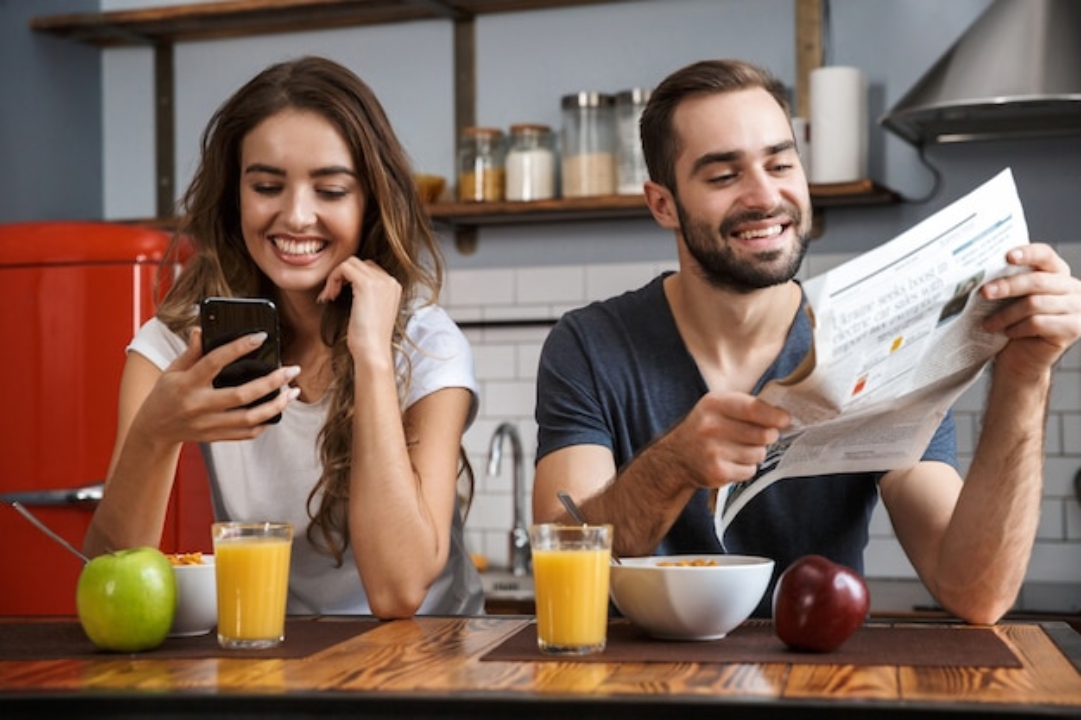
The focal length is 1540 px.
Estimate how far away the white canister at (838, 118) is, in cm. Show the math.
Opposite edges: (838, 66), (838, 184)
True span ≈ 29.2 cm
Span in the image = 184 - 66 = 118 px
Distance = focal length × true span / span in the image = 1540 × 29.2 / 118 = 381.1 cm
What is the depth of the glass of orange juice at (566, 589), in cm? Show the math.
Opposite edges: (570, 525), (570, 655)
True span ≈ 14.2 cm
Span in the image = 655 - 525 = 130 px
Distance = focal length × true span / span in the image = 1540 × 14.2 / 130 = 168.2 cm
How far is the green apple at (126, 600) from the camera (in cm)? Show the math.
Opposite edges: (126, 549), (126, 652)
True span ≈ 11.5 cm
Span in the image = 652 - 549 = 103 px
Distance = focal length × true span / span in the image = 1540 × 11.5 / 103 = 171.9 cm
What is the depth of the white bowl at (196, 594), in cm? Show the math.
Opposite edges: (193, 554), (193, 636)
True span ≈ 9.7 cm
Span in the image = 636 - 554 = 82 px
Distance = focal length × true span / span in the image = 1540 × 9.7 / 82 = 182.2 cm
